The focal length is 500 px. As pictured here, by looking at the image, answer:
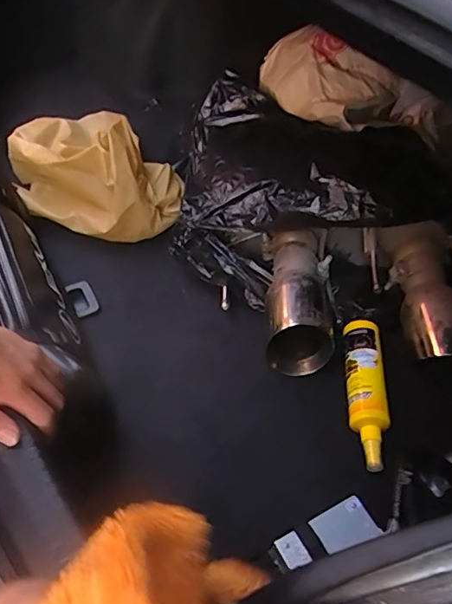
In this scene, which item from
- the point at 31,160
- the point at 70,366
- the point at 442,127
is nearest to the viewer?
the point at 70,366

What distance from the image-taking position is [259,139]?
90.7cm

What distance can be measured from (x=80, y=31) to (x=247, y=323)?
77.7cm

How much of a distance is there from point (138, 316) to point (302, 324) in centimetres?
27.5

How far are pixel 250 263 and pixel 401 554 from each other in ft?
2.344

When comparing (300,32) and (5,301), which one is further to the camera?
(300,32)

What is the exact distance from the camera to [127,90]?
1.166m

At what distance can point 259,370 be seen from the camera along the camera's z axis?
0.787 meters

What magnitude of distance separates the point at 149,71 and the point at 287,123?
0.375 meters

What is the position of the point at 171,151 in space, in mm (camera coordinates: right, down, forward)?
(-118, -327, 1113)

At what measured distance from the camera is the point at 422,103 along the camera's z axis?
1011 millimetres

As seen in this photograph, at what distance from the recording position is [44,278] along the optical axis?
0.738 m

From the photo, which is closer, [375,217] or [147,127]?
[375,217]

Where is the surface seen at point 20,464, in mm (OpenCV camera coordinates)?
(-193, 152, 463)

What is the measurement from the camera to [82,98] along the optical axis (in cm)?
115.8

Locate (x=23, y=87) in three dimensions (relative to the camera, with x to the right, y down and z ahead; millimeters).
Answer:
(-436, -460, 1115)

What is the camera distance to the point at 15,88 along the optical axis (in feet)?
3.642

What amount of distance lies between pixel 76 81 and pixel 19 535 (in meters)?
1.013

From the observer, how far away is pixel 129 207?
0.833 m

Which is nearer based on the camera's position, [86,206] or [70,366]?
[70,366]

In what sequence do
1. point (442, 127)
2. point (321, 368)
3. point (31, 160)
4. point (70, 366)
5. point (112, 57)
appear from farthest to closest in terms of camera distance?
point (112, 57), point (442, 127), point (31, 160), point (321, 368), point (70, 366)

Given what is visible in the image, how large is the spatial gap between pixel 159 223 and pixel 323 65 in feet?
1.521

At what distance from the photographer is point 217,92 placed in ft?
3.401
